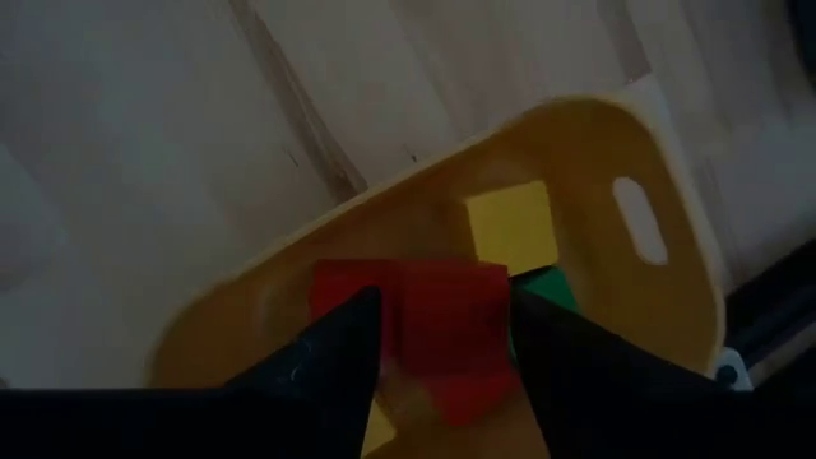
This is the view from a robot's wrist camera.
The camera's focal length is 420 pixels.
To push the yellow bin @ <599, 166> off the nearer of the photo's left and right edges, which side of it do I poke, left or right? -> left
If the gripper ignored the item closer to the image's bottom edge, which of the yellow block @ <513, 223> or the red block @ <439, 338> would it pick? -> the yellow block
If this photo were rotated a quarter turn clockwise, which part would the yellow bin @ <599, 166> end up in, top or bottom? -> bottom
